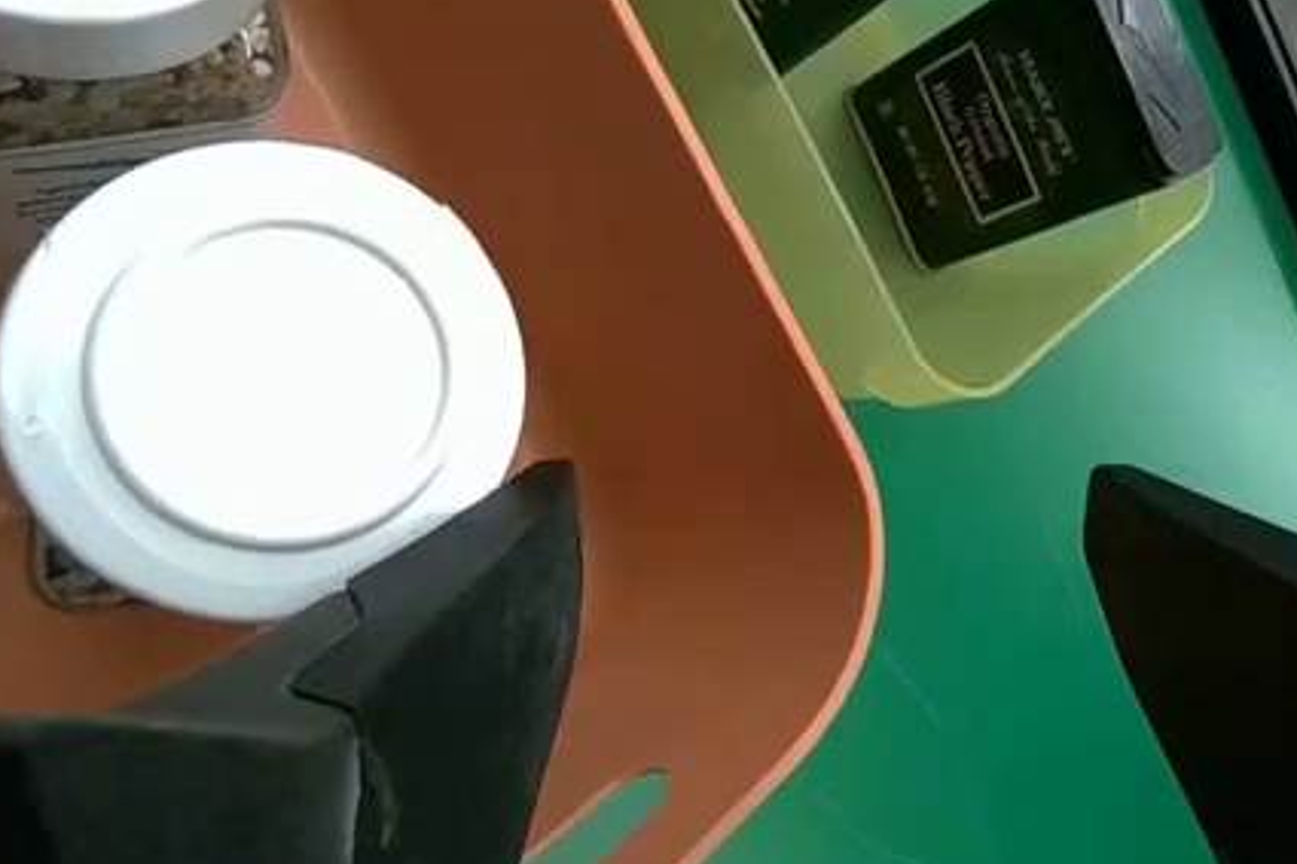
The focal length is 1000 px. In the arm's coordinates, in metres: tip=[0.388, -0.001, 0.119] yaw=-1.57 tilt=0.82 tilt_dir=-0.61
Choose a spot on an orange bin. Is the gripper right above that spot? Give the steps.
Orange bin: pixel (746, 441)
Where the gripper would land: (508, 556)
Error right in the image ≈ 0.023 m
Error up in the image ≈ 0.018 m
Image right, in the arm's axes = (cos(yaw), sin(yaw)) = (cos(-1.57), sin(-1.57)) = (0.001, -1.000)
Image up, in the arm's axes = (-sin(yaw), cos(yaw)) = (1.000, 0.001)
Move = error right × image right + error up × image up = 0.023 × (0.001, -1.000) + 0.018 × (1.000, 0.001) = (0.018, -0.023) m
Goal = tip + move = (0.388, -0.001) + (0.018, -0.023) = (0.406, -0.024) m
Distance to move = √(0.018² + (-0.023)²) = 0.029 m
Lined up (within 0.02 m)? 0.029 ≥ 0.02, so no
